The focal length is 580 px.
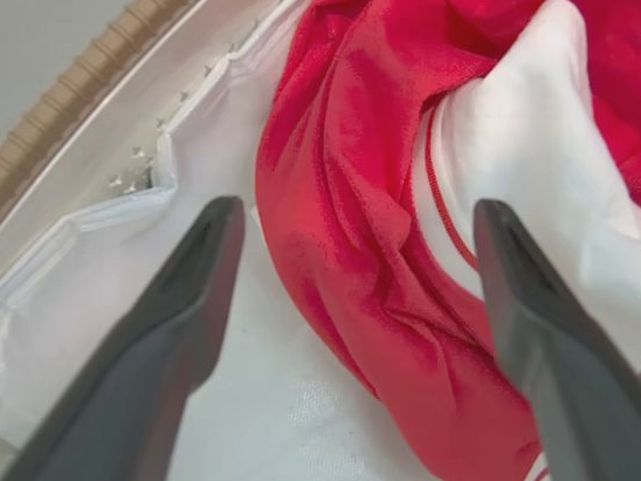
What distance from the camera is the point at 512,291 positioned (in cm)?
8.6

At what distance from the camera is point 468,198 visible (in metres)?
0.18

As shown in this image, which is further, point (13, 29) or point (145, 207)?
point (13, 29)

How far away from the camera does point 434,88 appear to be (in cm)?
19.1

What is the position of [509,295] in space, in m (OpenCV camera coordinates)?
(0.029, 0.008, 0.086)

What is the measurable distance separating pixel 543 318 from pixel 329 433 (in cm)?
16.9

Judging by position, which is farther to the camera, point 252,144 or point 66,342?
point 252,144

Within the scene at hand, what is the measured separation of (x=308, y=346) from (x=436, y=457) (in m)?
0.07

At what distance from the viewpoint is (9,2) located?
30.3 centimetres

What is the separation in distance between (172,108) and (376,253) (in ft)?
0.29

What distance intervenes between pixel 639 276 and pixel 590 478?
125 mm

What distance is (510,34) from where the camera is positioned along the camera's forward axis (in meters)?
0.19

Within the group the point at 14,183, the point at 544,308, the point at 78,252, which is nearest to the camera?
the point at 544,308

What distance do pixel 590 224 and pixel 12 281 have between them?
0.17 metres

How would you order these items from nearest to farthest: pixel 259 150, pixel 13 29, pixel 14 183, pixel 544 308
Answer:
pixel 544 308, pixel 14 183, pixel 259 150, pixel 13 29

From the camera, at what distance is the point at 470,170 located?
186mm

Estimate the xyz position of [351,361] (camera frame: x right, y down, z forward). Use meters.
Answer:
(0.012, 0.046, 0.225)

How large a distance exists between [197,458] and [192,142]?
0.392ft

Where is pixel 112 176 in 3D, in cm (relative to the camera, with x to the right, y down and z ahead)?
(-6.8, -2.2, 18.9)

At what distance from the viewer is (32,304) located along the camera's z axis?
7.02 inches

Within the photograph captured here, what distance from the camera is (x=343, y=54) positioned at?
0.655 feet

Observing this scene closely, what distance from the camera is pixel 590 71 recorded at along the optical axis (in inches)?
7.36
